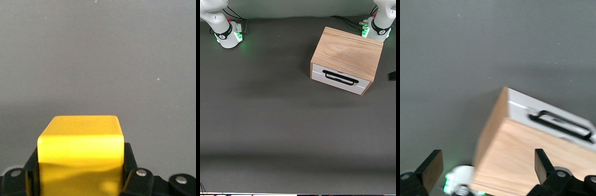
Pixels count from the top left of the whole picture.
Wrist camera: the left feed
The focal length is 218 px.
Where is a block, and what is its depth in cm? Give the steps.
Pixel: (80, 152)
Edges: (39, 164), (123, 164)
Size in the image = 123 - 39 = 84 px
Actual size ~ 4.7 cm
Depth = focal length * actual size / size in the image = 218 * 4.7 / 84 = 12.2 cm
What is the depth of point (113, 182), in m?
0.120
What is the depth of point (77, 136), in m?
0.120
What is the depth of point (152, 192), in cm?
10.0
